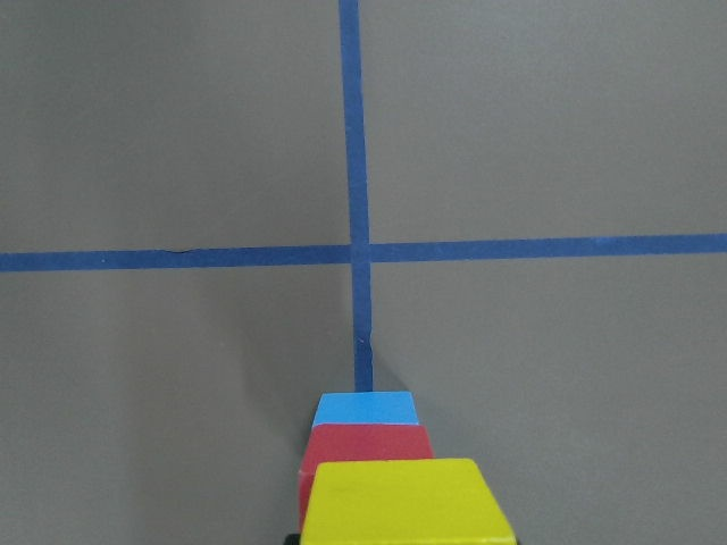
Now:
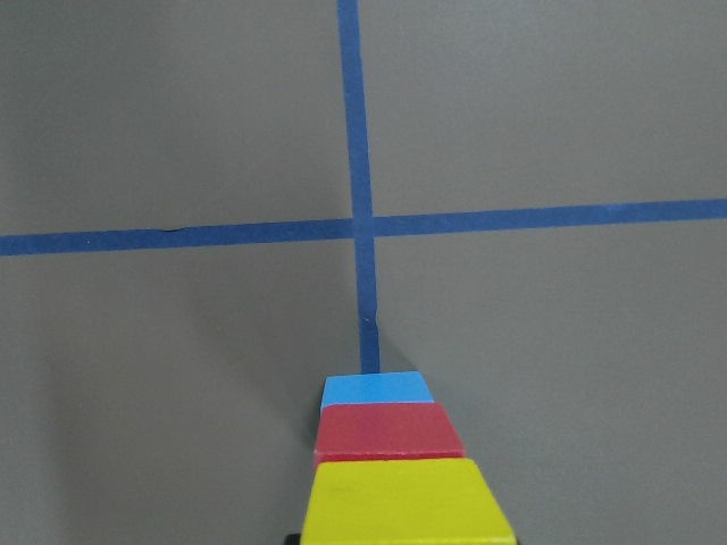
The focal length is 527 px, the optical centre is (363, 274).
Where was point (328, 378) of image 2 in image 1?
[324, 395]
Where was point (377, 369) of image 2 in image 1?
[370, 388]
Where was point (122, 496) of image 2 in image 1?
[128, 499]
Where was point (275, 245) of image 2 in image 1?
[277, 268]
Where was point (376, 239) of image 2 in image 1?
[372, 264]
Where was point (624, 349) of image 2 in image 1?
[608, 376]
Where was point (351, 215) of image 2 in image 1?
[349, 241]
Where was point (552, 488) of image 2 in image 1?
[535, 507]
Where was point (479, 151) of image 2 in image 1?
[473, 184]
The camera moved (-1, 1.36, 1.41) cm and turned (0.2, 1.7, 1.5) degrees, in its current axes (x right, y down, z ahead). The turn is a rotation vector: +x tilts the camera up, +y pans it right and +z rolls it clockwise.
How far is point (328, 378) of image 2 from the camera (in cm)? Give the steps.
Match in image 1: (324, 395)
Lens distortion: small
With the camera's turn undone = (324, 395) rotated by (-0.2, -1.7, -1.5) degrees = (311, 398)
Disparity in y = 398 − 378 = 20 px
Pixels from centre = 398 − 274 = 124 px
Depth = (focal length × move down − pixels from centre × move ahead) ÷ disparity = (527 × 1.36 − 124 × 1.41) ÷ 20 = (716.72 − 174.84) ÷ 20 = 541.88 ÷ 20 = 27.1 cm
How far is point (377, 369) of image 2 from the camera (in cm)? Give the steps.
Match in image 1: (370, 388)
Lens distortion: small
With the camera's turn undone = (370, 388) rotated by (-0.2, -1.7, -1.5) degrees = (357, 390)
Disparity in y = 390 − 369 = 21 px
Pixels from centre = 390 − 274 = 116 px
Depth = (focal length × move down − pixels from centre × move ahead) ÷ disparity = (527 × 1.36 − 116 × 1.41) ÷ 21 = (716.72 − 163.56) ÷ 21 = 553.16 ÷ 21 = 26.3 cm
